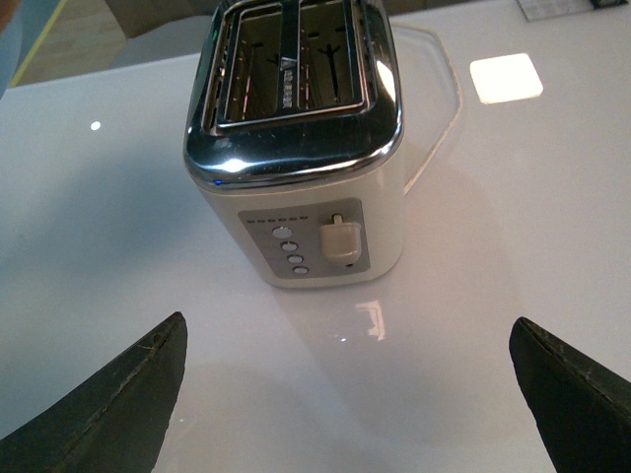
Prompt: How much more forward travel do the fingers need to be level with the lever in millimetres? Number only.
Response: 153

